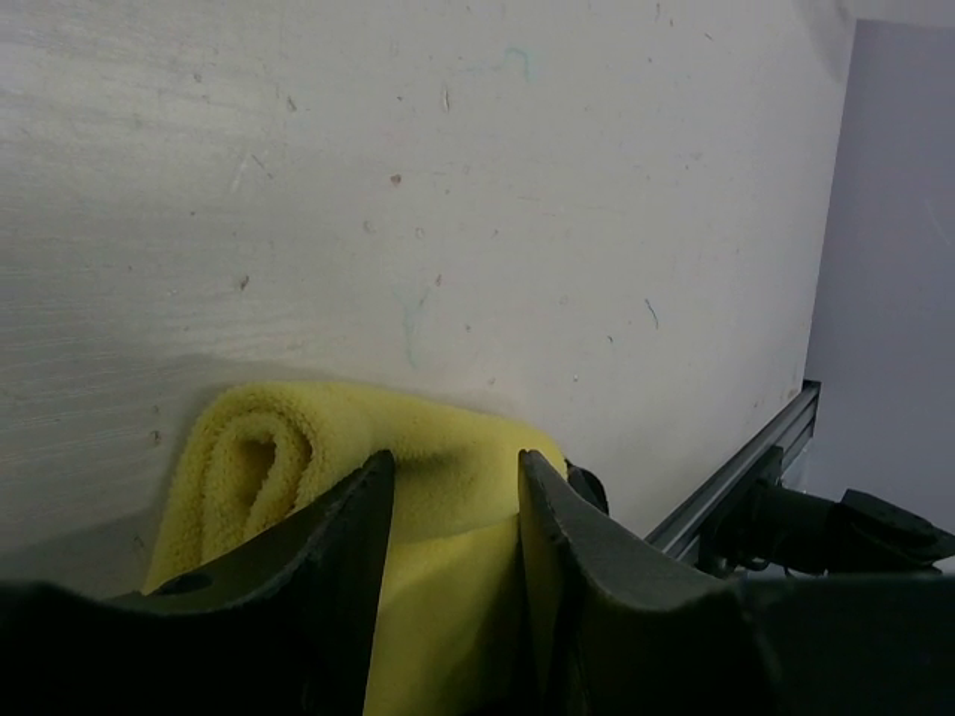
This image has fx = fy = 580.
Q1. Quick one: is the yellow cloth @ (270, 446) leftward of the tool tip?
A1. yes

